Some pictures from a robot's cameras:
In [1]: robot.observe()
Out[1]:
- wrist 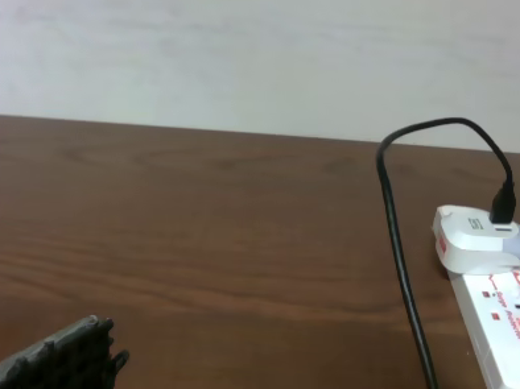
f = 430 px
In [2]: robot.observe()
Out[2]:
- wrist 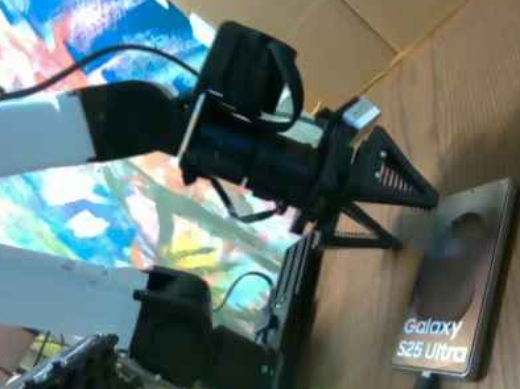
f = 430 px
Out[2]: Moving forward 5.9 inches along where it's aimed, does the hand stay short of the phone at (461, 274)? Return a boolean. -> True
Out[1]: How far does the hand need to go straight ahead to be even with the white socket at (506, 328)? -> 6 inches.
